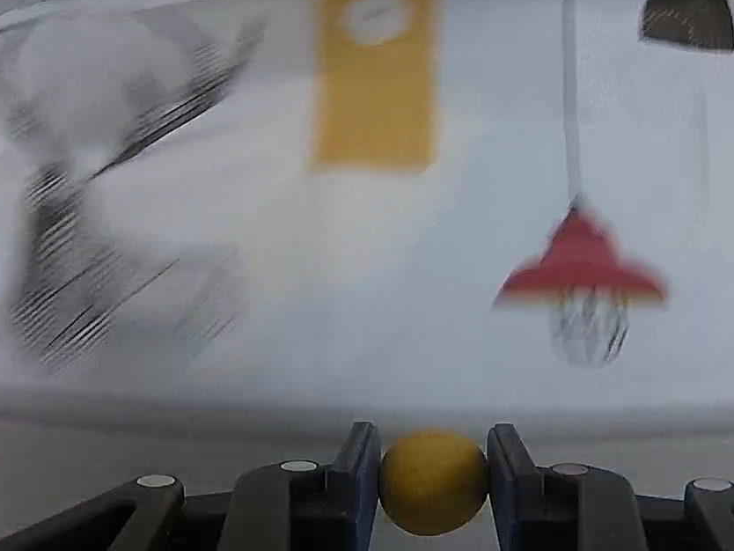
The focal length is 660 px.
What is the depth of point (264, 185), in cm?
30.4
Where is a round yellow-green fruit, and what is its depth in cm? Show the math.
Position in the image: (432, 472)
Edge pixels: (433, 430), (433, 535)
Size in pixels = 535 − 430 = 105 px
True size ≈ 2.2 cm
Depth = focal length × true size ÷ size in pixels = 660 × 2.2 ÷ 105 = 13.8 cm
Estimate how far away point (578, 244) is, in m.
0.301
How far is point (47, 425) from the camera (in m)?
0.242
